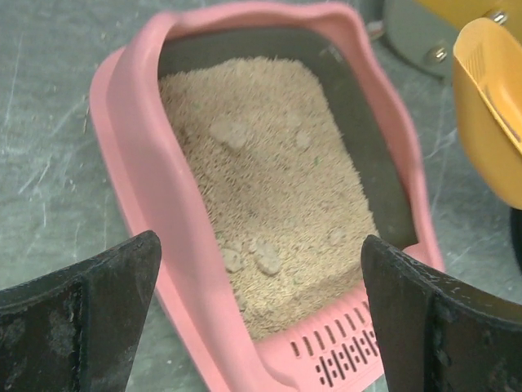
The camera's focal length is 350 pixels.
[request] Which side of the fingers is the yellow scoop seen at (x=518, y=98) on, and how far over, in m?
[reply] Roughly 0.165m to the right for the yellow scoop seen at (x=518, y=98).
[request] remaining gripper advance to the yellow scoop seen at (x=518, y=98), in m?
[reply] Around 0.116m to go.
